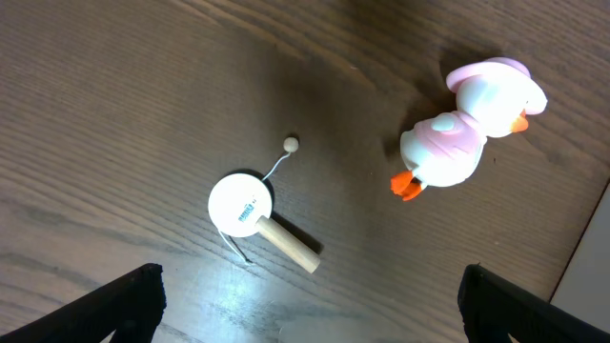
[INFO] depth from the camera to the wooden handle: 24.3 cm
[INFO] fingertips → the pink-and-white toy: 19.5 cm
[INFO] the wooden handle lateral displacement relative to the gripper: Left 2.6 cm
